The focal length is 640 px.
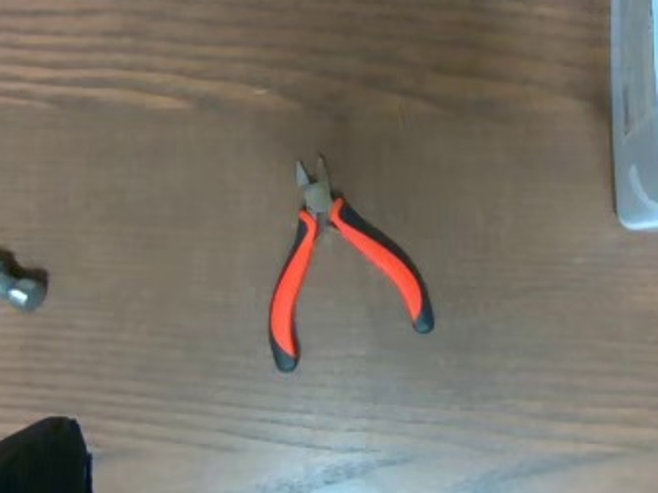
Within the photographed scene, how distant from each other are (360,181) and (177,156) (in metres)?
0.099

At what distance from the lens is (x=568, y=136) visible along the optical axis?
334mm

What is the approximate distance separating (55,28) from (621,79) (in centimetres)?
30.6

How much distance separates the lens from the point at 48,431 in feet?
0.302

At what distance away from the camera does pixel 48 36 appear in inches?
14.48

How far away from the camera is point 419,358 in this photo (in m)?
0.329

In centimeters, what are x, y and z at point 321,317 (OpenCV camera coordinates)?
(-0.3, 3.7, 33.6)

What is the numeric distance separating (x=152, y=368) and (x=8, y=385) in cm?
7.4

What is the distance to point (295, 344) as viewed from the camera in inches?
13.16

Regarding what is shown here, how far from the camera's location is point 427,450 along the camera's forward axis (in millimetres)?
324

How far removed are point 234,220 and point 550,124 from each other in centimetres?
17.8

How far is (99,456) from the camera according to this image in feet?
1.114

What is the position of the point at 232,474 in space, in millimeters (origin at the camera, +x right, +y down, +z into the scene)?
(-48, 115, 332)

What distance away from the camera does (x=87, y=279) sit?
350 mm

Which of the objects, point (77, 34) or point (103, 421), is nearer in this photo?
point (103, 421)

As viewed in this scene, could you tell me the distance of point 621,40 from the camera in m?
0.303

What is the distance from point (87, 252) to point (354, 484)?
184mm

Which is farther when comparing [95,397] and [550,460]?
[95,397]

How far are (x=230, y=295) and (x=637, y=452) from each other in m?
0.225

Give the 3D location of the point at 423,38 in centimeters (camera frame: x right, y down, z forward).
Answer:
(5.3, -11.6, 34.8)

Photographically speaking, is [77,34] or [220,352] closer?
[220,352]

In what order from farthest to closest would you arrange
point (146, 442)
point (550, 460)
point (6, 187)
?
point (6, 187)
point (146, 442)
point (550, 460)

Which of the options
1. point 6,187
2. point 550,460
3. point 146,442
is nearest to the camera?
point 550,460
